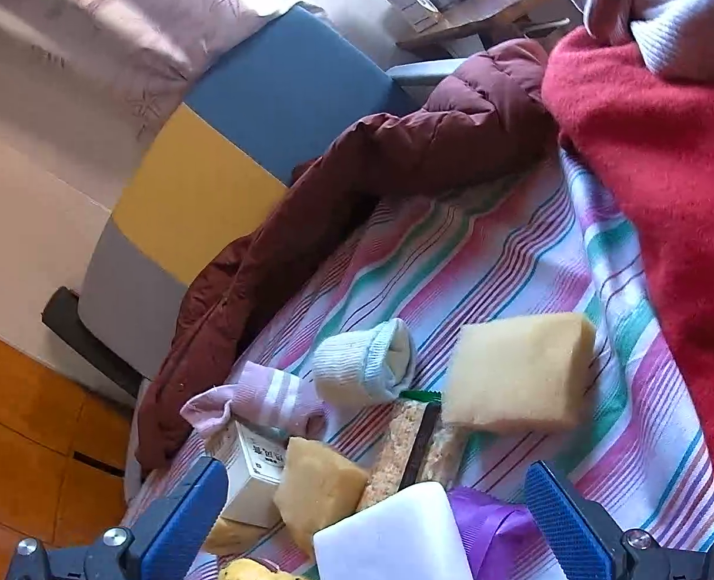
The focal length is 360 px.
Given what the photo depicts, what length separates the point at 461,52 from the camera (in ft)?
2.994

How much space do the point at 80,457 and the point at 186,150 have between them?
1.172 meters

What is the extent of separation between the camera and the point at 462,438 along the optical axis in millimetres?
173

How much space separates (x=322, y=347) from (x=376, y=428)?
0.068 metres

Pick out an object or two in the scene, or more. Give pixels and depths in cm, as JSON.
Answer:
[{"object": "white block", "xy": [394, 555], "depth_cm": 11.5}, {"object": "purple wrapper", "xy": [489, 537], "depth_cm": 11.0}, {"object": "flat sponge", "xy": [518, 372], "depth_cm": 14.5}, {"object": "grey sock", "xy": [365, 366], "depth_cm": 21.5}]

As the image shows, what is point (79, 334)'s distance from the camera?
99.7 cm

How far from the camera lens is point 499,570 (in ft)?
0.340

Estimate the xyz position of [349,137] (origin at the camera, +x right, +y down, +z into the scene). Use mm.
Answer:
(-8, -135, 299)

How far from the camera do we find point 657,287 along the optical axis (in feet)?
0.397

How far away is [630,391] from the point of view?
11.9cm

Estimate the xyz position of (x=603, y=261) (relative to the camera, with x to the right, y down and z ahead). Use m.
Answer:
(0.125, -0.020, 0.155)

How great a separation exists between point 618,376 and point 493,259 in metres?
0.124

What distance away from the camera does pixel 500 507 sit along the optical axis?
12.4cm

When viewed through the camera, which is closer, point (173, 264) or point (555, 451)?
point (555, 451)

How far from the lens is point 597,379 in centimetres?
14.4

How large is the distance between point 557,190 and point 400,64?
1.010 m

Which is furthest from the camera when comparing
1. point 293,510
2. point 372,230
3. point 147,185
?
point 147,185

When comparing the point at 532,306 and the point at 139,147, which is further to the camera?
the point at 139,147
